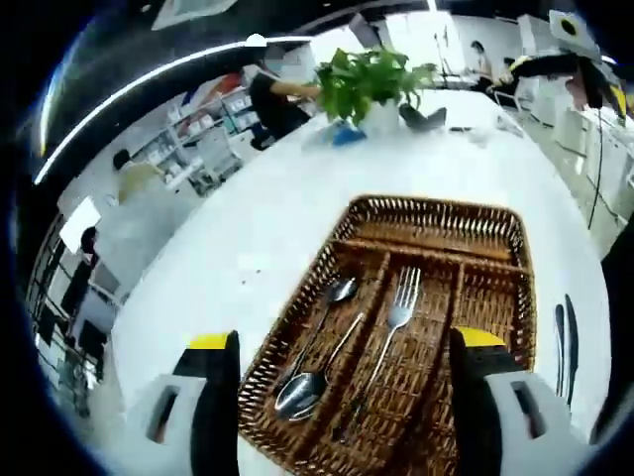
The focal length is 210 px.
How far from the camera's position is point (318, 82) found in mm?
492

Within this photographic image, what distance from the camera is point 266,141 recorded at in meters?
1.469

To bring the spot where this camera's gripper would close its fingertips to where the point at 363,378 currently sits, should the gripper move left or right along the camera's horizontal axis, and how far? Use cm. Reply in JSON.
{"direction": "right", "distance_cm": 2.9}

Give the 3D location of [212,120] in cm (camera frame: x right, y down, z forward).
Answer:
(-262.0, -260.9, 327.0)

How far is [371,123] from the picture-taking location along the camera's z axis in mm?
582

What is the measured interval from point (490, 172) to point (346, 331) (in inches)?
16.90

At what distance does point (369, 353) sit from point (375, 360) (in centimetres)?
1.1

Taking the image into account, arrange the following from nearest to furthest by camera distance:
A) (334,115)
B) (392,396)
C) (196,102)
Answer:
(392,396) → (334,115) → (196,102)

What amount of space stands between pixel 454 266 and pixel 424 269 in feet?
0.121

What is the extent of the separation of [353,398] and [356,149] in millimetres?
620

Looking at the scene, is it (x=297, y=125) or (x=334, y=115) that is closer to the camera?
(x=334, y=115)

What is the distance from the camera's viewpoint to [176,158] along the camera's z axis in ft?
9.954

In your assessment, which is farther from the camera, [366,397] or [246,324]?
[246,324]

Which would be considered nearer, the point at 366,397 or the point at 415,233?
the point at 366,397

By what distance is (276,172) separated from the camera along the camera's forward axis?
66.4 centimetres

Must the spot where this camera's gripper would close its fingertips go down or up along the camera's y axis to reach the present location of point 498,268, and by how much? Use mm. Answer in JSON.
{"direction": "up", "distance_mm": 25}

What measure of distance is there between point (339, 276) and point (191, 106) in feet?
16.037

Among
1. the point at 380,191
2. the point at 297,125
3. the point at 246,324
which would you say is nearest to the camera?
the point at 246,324

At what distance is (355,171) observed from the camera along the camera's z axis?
1.611 ft

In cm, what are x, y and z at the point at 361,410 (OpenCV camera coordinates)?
(2.4, 16.0, 15.4)

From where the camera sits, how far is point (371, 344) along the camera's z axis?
20.1 cm

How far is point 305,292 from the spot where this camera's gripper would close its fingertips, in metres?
0.118

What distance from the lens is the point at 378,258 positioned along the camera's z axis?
245 mm

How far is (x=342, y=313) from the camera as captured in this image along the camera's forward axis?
238 mm

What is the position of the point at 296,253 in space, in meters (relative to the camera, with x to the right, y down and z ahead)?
(-0.067, 0.015, 0.347)

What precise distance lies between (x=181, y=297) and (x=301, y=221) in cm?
32.5

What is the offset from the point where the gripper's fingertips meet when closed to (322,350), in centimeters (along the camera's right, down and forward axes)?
(-1.3, 6.8, 8.7)
